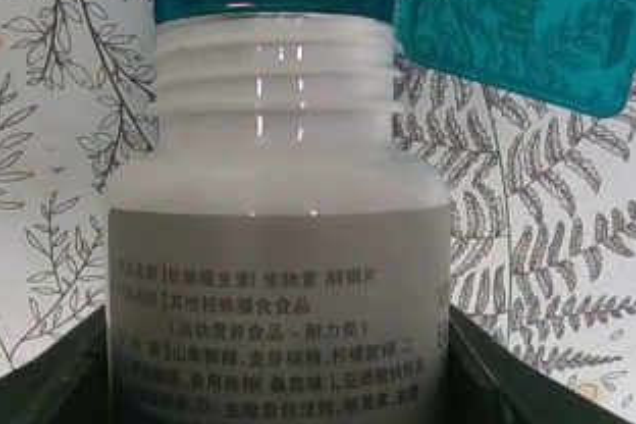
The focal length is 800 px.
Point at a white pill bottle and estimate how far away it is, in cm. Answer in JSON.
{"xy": [280, 239], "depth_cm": 9.9}
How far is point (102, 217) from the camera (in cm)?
17.8
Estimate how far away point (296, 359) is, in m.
0.099
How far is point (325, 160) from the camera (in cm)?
10.5
